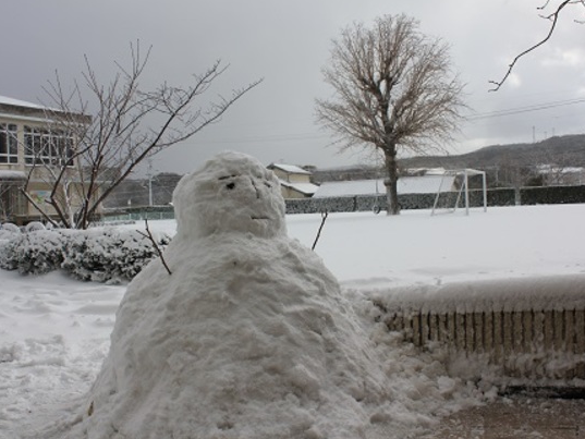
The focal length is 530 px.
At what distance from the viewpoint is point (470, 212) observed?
23.5m

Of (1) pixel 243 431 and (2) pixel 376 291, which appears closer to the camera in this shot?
(1) pixel 243 431

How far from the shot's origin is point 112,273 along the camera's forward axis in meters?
8.10

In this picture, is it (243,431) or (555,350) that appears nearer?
(243,431)

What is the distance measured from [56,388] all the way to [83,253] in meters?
4.93

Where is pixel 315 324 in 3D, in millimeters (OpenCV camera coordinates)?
(110, 504, 2540)

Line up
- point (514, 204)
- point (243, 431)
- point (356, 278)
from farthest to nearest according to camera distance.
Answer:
point (514, 204) → point (356, 278) → point (243, 431)

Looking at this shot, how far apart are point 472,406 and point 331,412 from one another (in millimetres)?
922

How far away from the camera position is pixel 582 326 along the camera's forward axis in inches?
112

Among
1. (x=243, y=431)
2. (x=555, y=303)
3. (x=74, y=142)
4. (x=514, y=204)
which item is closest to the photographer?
(x=243, y=431)

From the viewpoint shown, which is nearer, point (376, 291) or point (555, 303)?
point (555, 303)

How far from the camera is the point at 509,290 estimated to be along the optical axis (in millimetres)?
2952

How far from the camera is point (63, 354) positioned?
445 centimetres

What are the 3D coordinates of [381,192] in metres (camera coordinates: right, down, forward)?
(6.36, -1.94, 37.70)

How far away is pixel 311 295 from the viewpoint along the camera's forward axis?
2.65 metres

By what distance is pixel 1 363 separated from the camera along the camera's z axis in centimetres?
426

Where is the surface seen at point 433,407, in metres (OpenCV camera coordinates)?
(0.71, 0.96, 2.68)

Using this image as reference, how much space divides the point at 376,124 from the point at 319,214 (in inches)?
338

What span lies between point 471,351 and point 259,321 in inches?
52.5

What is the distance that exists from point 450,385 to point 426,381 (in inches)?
5.5

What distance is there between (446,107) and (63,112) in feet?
66.9

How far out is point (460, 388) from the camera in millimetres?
2890

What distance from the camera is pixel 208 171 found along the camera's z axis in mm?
2950
